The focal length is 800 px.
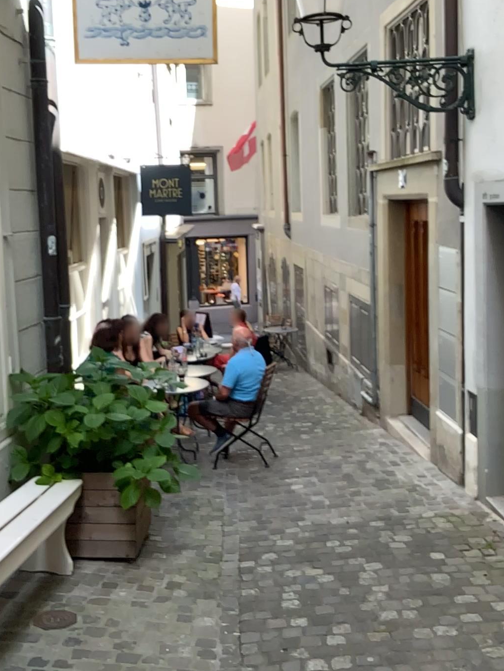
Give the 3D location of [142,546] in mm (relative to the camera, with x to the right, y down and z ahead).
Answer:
(-624, 1210, 4637)

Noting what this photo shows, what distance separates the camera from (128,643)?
3521 millimetres

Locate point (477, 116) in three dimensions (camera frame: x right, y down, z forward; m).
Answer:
(1.39, -1.35, 4.86)

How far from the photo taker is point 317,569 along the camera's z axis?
171 inches

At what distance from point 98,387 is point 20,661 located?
164 cm

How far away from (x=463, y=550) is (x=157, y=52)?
10.8 ft

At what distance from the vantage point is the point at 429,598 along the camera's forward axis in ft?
12.7

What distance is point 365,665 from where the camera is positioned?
10.7 feet

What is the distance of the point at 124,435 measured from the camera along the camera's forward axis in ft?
15.3

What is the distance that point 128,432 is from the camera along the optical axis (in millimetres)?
4615

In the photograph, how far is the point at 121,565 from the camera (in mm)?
4412

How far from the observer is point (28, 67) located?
15.9 ft

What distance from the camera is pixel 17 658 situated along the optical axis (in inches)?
131

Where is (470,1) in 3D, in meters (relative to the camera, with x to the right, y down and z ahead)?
(1.36, -2.09, 4.89)
